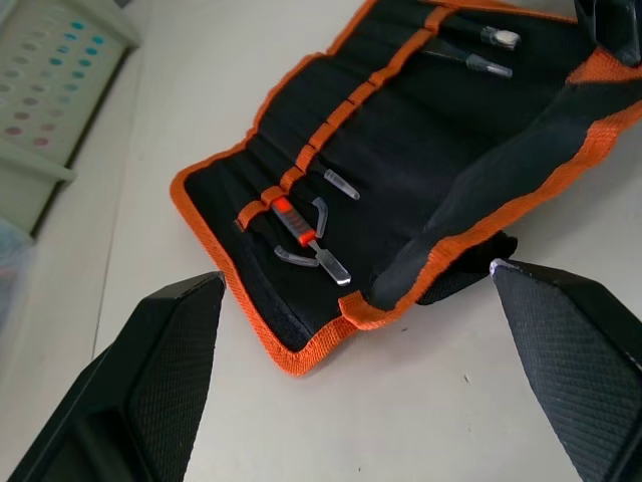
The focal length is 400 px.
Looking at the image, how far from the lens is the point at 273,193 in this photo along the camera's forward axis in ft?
0.70

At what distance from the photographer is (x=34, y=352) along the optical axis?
0.27 m

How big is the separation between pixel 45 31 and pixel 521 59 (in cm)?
39.9

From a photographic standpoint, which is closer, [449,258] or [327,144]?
[449,258]

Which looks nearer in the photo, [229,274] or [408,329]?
[408,329]

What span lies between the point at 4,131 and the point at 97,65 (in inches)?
4.95

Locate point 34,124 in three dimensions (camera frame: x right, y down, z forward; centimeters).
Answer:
(-24.6, -9.8, 33.3)

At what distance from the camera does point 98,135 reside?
38.8cm

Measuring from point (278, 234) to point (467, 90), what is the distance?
115 mm

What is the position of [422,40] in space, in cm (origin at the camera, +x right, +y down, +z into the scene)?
(5.5, -10.7, 21.3)

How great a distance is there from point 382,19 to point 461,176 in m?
0.13

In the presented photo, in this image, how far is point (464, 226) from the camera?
138 millimetres

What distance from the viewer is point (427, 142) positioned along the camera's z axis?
0.592ft

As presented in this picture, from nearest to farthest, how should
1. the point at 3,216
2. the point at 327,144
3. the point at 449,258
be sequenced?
the point at 449,258
the point at 327,144
the point at 3,216

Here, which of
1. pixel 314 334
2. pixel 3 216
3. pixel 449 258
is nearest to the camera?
pixel 449 258

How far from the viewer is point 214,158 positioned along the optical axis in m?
0.25

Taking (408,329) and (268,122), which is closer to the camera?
(408,329)

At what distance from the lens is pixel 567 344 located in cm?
7.1

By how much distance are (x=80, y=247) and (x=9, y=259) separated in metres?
0.06

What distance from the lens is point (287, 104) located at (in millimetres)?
243

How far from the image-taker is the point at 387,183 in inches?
7.32

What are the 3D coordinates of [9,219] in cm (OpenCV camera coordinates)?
(-25.0, -1.5, 31.2)

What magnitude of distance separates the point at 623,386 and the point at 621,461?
13mm
